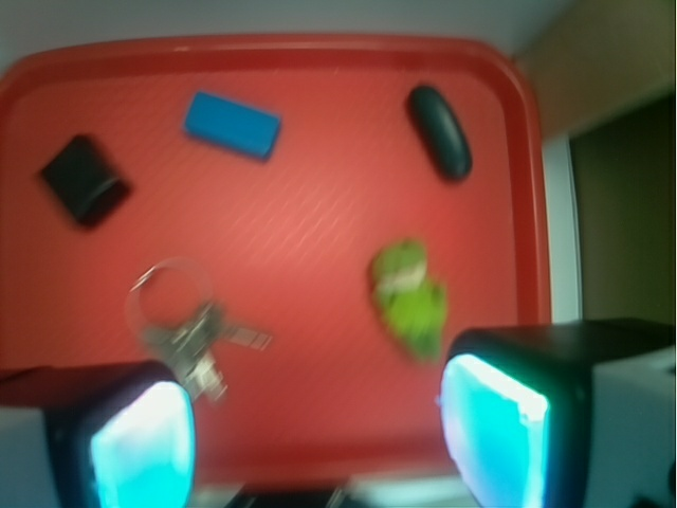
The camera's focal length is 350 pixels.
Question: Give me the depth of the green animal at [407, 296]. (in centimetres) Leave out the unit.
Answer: 20.9

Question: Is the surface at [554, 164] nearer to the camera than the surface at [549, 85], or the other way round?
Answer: surface at [549, 85]

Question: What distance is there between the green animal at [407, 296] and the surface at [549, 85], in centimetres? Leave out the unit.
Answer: 17.2

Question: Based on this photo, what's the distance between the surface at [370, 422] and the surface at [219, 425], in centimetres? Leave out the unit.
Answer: 10.1

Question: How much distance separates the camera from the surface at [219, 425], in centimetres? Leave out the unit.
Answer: 22.7

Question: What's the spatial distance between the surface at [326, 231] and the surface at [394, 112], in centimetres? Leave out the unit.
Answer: 9.6

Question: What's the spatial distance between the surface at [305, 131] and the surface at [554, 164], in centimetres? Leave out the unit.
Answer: 19.0

